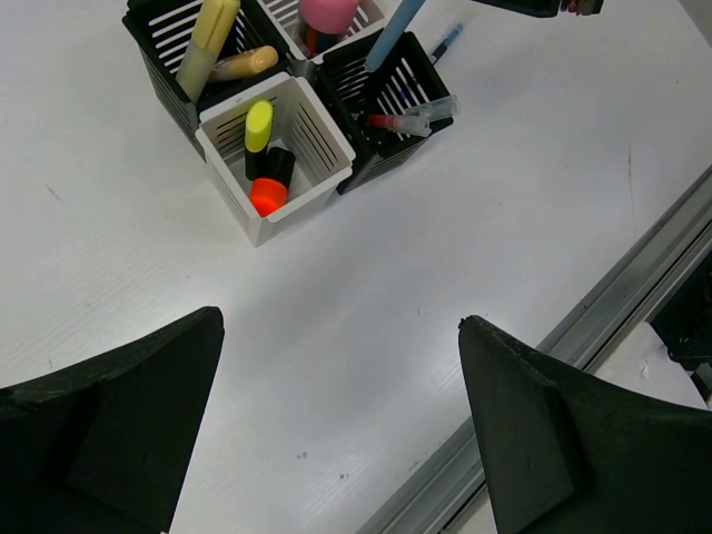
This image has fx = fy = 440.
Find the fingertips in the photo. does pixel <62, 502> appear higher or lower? lower
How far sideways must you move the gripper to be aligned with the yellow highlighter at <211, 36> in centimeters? left 10 cm
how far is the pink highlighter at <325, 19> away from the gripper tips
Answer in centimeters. 25 cm
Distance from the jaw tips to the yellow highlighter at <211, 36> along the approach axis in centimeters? 25 cm
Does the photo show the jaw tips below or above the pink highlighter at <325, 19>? below
